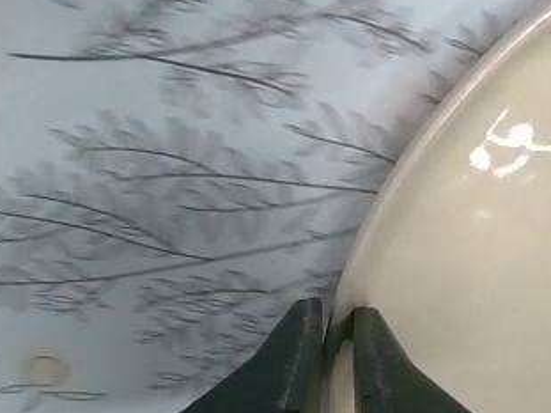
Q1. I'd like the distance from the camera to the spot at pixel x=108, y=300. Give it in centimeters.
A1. 15.2 cm

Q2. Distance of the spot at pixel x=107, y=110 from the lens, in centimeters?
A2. 13.6 cm

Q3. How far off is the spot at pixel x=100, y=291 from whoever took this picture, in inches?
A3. 5.9 in

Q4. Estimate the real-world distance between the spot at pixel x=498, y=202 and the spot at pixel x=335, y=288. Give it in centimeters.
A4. 4.0 cm

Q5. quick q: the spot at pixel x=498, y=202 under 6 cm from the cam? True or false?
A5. false

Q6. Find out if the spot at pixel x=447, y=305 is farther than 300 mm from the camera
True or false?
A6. false

